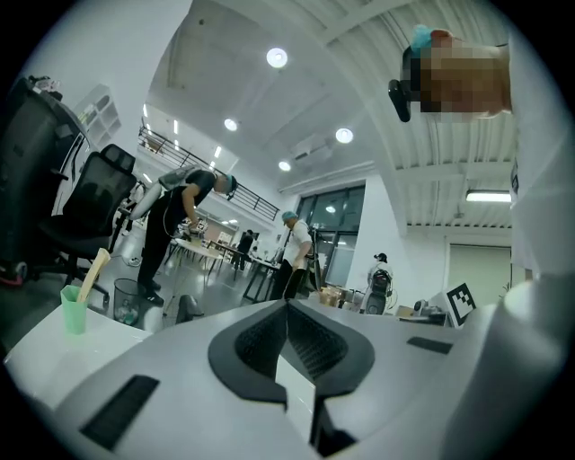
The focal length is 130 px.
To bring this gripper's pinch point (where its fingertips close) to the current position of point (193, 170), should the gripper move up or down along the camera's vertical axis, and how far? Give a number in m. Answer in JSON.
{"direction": "up", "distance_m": 0.647}

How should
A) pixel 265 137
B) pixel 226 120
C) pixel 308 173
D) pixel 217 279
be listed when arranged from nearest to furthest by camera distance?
pixel 217 279 < pixel 226 120 < pixel 265 137 < pixel 308 173

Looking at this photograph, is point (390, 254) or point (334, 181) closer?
point (390, 254)

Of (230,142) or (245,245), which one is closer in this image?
(245,245)

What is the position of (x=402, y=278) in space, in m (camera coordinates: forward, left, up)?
(2.376, -2.581, -1.069)

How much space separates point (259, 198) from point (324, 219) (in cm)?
347.1

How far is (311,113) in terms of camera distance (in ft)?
12.197

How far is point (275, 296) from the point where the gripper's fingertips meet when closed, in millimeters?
1690

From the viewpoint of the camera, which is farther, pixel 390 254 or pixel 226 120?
pixel 226 120

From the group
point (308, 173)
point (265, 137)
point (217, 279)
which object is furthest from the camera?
point (308, 173)

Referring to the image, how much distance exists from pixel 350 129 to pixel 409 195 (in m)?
3.215

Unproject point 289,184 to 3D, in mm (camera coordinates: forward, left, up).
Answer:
(7162, -164, 2534)

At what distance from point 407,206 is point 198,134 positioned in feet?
27.726

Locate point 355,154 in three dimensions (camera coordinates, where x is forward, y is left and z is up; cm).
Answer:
(424.4, -249.7, 280.8)

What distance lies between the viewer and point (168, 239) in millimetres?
999

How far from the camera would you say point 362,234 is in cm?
353.0

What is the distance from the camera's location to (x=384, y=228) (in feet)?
10.362

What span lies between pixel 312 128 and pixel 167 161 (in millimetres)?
5819

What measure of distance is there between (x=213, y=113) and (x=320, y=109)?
14.538 feet

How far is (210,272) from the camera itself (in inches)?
105.99

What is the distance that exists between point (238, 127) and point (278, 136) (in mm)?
1881

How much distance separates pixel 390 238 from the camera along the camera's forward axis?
294.5cm

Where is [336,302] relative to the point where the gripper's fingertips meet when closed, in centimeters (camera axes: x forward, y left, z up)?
(271.4, -114.2, -160.2)

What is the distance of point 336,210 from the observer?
16.620 ft

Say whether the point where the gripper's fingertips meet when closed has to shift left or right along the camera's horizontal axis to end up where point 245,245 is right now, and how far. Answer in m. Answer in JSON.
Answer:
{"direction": "left", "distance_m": 1.434}

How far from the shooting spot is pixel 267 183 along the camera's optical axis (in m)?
7.146

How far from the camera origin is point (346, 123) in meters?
3.544
